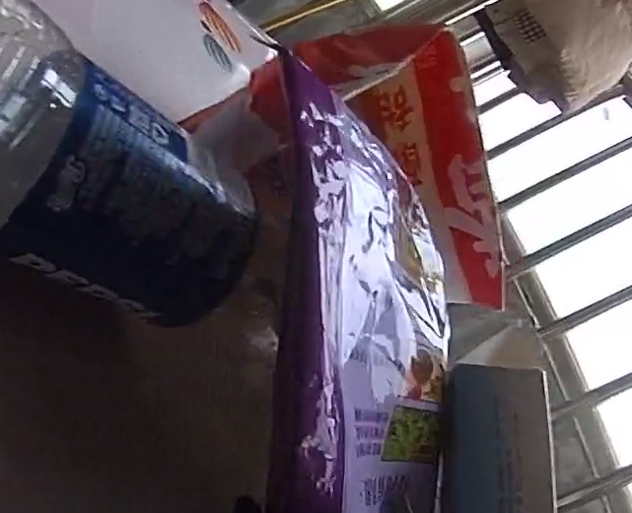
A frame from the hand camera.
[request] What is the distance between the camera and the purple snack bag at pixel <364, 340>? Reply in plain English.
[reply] Somewhere near 12.8cm.
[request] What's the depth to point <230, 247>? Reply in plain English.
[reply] It's 17.4cm away.
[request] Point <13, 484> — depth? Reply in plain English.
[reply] Roughly 12.9cm from the viewpoint.
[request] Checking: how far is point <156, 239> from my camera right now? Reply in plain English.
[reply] The camera is 15.5cm from point <156, 239>.
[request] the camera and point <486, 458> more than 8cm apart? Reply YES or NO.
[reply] YES
